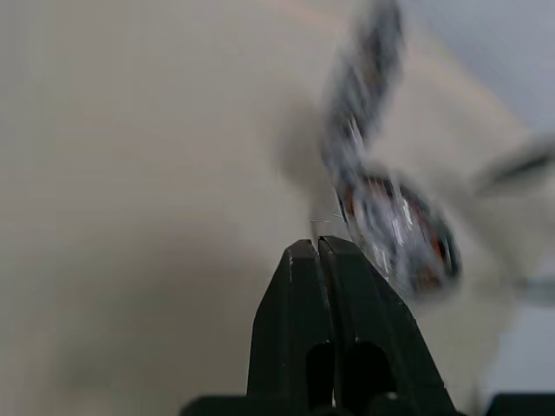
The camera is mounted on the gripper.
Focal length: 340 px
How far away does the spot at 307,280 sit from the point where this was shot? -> About 2.9in.
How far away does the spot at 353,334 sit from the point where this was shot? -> About 2.4in.
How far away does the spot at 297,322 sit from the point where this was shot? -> About 2.5in.
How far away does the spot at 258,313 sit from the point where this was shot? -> About 2.8in.
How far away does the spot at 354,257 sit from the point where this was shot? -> About 3.2in.
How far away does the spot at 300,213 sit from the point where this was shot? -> About 7.3in.
